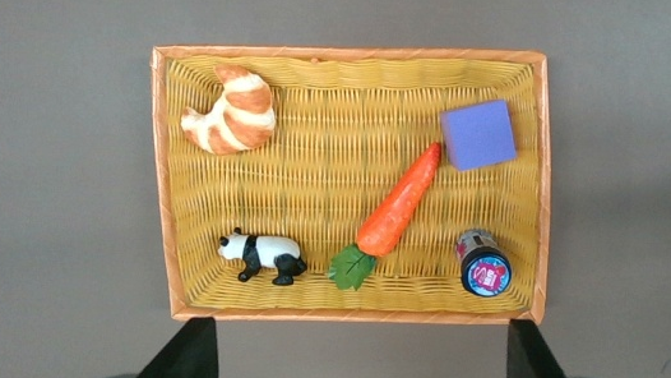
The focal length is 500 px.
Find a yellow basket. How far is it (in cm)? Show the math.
Pixel: (356, 110)
Opposite edges: (158, 182), (548, 187)
Span in pixels = √((548 - 158)² + (187 - 182)²) = 390 px
Real span ≈ 39.5 cm
Distance from the camera = focal length × real span / span in pixels = 500 × 39.5 / 390 = 50.6 cm
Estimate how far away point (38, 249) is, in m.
0.571
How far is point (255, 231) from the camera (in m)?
0.565
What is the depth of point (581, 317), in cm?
58.5
